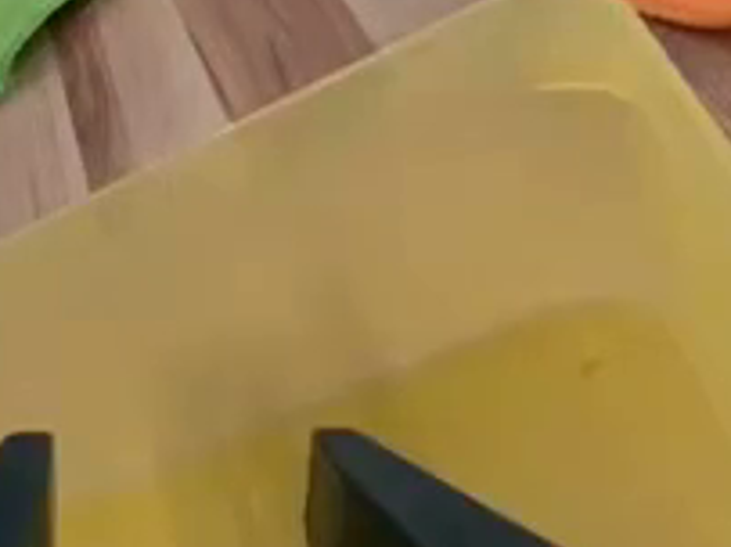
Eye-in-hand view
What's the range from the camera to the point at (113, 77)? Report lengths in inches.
14.0in.
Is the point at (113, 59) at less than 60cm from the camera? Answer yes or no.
Yes.
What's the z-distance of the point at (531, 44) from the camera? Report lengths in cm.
20.8cm.
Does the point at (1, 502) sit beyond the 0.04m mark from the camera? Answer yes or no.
Yes.
